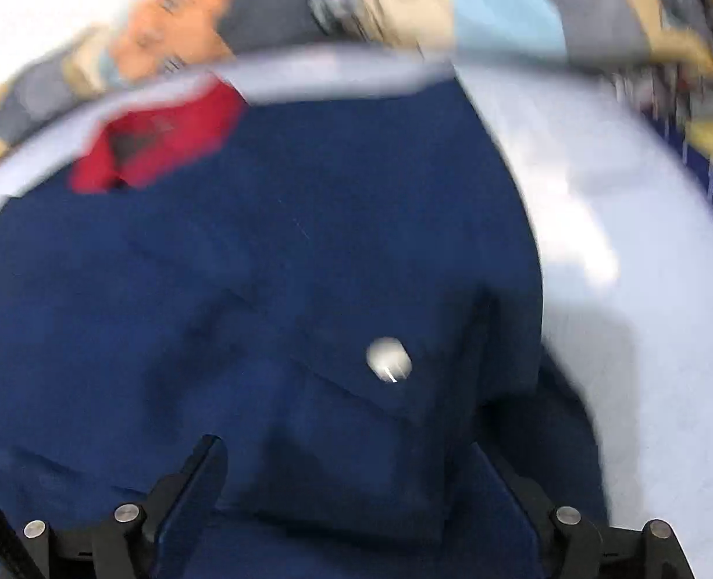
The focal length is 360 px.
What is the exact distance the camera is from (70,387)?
0.14 meters

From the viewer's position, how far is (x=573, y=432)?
0.378 feet

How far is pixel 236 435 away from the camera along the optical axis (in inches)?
5.07

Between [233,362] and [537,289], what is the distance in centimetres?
13.6

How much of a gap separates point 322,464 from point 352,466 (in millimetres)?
11

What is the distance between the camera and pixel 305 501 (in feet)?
0.37

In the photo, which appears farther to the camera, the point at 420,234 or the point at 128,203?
the point at 128,203

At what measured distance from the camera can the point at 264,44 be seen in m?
0.37

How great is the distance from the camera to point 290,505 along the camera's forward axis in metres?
0.11

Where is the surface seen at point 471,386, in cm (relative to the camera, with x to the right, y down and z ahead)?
(4.5, 3.7, 13.1)

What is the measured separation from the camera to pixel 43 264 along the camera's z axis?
0.20 meters

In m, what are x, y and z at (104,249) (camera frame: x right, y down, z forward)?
(-0.164, -0.032, 0.194)

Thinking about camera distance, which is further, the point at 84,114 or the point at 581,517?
the point at 84,114

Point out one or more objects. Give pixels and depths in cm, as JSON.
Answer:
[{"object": "red collar", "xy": [159, 140], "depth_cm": 26.4}, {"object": "silver snap button", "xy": [389, 358], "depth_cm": 13.5}]

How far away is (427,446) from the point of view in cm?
12.1

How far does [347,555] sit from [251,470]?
0.163 feet

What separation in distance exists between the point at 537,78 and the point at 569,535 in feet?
1.48

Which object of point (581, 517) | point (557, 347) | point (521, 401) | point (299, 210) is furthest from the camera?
point (299, 210)
